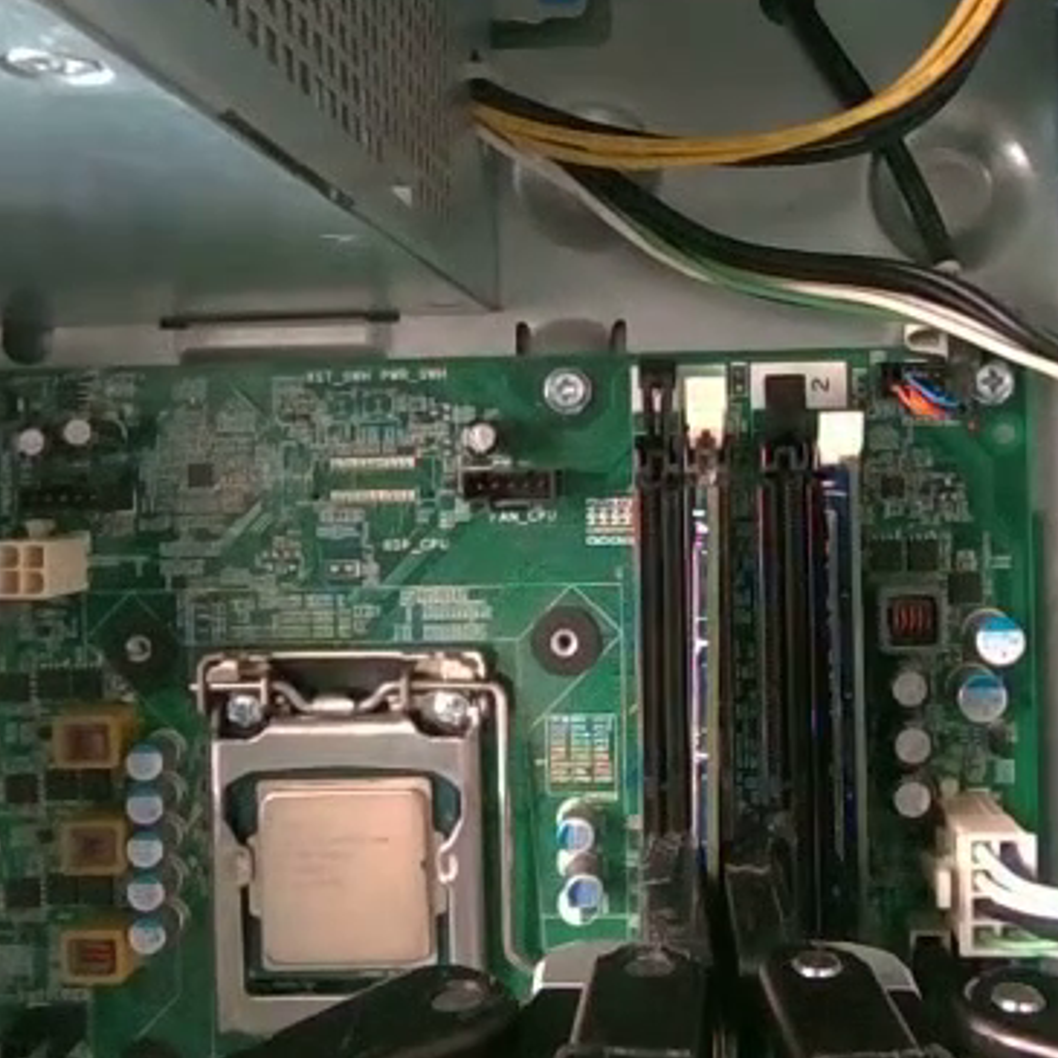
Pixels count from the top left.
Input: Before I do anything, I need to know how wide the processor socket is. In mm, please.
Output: 31
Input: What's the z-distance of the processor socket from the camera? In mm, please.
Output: 193
